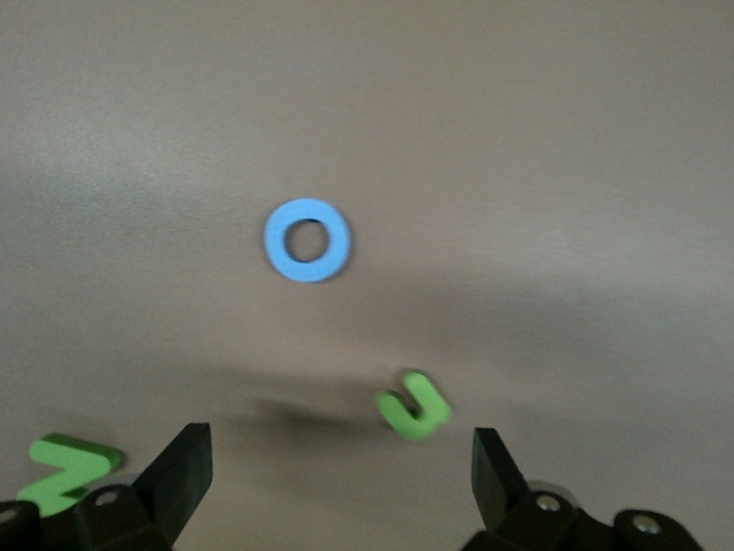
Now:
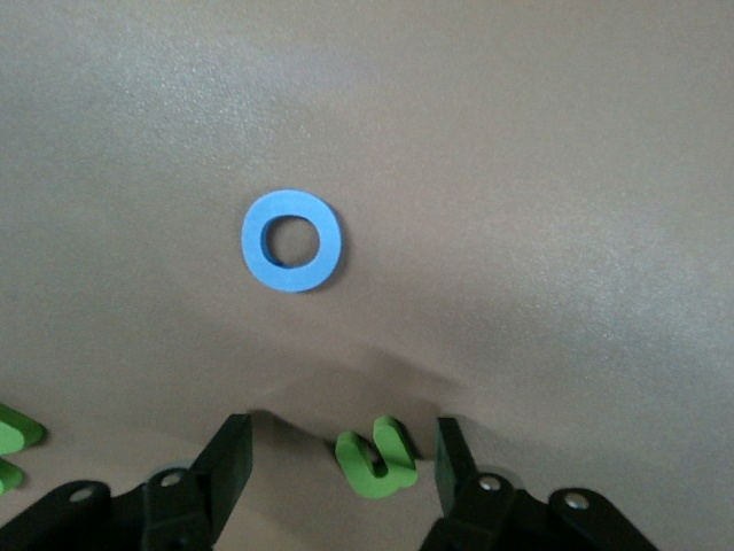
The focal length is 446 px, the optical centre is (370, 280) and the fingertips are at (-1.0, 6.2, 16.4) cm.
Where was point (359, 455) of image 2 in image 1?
[396, 403]
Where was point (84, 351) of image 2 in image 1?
[139, 372]
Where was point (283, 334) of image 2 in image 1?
[311, 319]
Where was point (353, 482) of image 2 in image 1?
[396, 427]
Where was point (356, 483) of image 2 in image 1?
[398, 428]
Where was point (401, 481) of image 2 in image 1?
[440, 418]
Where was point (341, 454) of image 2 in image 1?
[380, 405]
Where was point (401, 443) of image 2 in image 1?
[431, 385]
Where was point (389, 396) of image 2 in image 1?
[414, 352]
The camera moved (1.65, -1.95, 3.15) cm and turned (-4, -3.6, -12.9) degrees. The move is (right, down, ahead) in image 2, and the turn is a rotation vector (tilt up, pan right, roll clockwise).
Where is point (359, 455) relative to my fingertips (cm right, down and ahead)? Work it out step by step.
In image 1: (396, 403)
Lens distortion: small
Without the rotation = (396, 403) rotated by (4, 3.6, 12.9) degrees = (399, 376)
Shift in y = 376 − 455 = -79 px
Pixels from centre = 376 − 280 = 96 px
Depth = (focal length × move down − pixels from centre × move ahead) ÷ shift = (446 × (-1.95) − 96 × 3.15) ÷ (-79) = (-869.7 − 302.4) ÷ (-79) = -1172.1 ÷ (-79) = 14.8 cm
Right of the camera = (x − centre x) × depth ÷ focal length = (359 − 370) × 14.8 ÷ 446 = -0.4 cm
Down from the camera = (y − centre y) × depth ÷ focal length = (455 − 280) × 14.8 ÷ 446 = 5.8 cm
Offset = (right, down, depth) − fingertips = (-0.4, 5.8, 14.8) − (-1.0, 6.2, 16.4) = (0.6, -0.4, -1.6) cm
Between the fingers? yes
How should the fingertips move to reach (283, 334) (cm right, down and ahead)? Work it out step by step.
In image 1: (311, 319)
Lens distortion: small
Without the rotation = (311, 319) rotated by (4, 3.6, 12.9) degrees = (336, 277)
Shift in y = 277 − 334 = -57 px
Pixels from centre = 277 − 280 = -3 px
Depth = (focal length × move down − pixels from centre × move ahead) ÷ shift = (446 × (-1.95) − (-3) × 3.15) ÷ (-57) = (-869.7 − (-9.45)) ÷ (-57) = -860.25 ÷ (-57) = 15.1 cm
Right of the camera = (x − centre x) × depth ÷ focal length = (283 − 370) × 15.1 ÷ 446 = -2.9 cm
Down from the camera = (y − centre y) × depth ÷ focal length = (334 − 280) × 15.1 ÷ 446 = 1.8 cm
Offset = (right, down, depth) − fingertips = (-2.9, 1.8, 15.1) − (-1.0, 6.2, 16.4) = (-1.9, -4.4, -1.3) cm
Between the fingers? no
